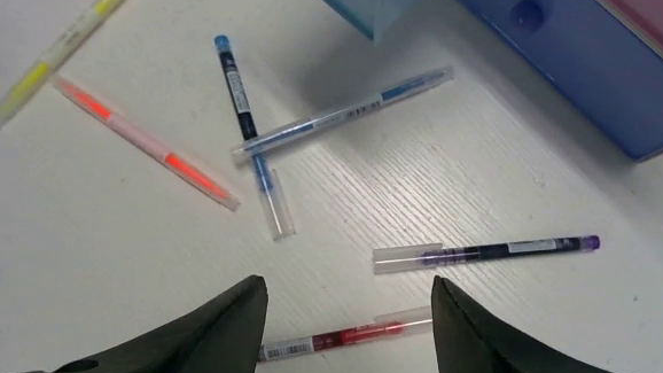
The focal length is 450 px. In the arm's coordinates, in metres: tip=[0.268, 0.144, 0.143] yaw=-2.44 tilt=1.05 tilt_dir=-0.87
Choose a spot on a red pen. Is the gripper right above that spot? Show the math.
Red pen: pixel (416, 320)
Spot straight below the gripper: (355, 299)
Gap right in the image: about 0.039 m
Gap up in the image: about -0.013 m
Image right, in the arm's axes = (cos(yaw), sin(yaw)) = (cos(-2.44), sin(-2.44)) = (-0.764, -0.645)
Image up, in the arm's axes = (-sin(yaw), cos(yaw)) = (0.645, -0.764)
Move = gap right * image right + gap up * image up = 0.039 * (-0.764, -0.645) + (-0.013) * (0.645, -0.764) = (-0.038, -0.015) m
Target = tip + move = (0.268, 0.144) + (-0.038, -0.015) = (0.230, 0.129) m
Distance to move = sqrt((-0.038)^2 + (-0.015)^2) = 0.041 m
Lined up (within 0.02 m)? 0.041 >= 0.02, so no
